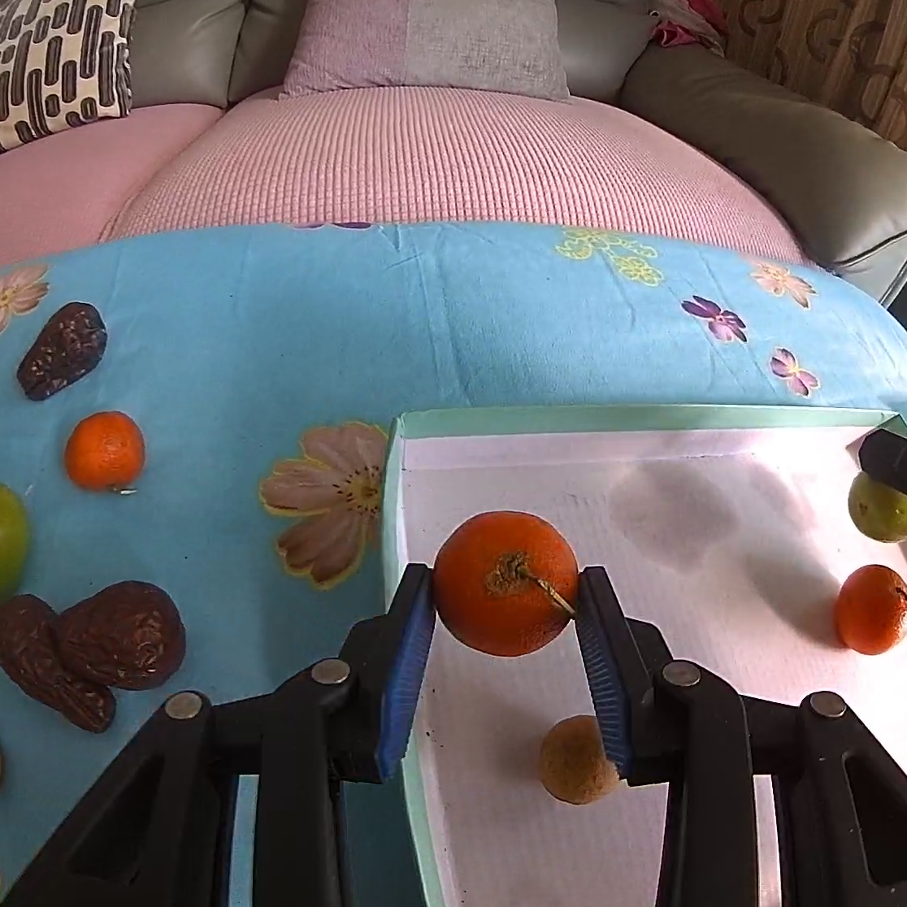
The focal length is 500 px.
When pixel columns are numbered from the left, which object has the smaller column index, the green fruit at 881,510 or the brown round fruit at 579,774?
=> the brown round fruit
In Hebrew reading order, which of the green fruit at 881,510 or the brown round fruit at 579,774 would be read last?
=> the brown round fruit
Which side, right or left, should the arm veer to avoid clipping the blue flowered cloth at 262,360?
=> right
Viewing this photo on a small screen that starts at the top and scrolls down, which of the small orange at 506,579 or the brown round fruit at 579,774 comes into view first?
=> the small orange
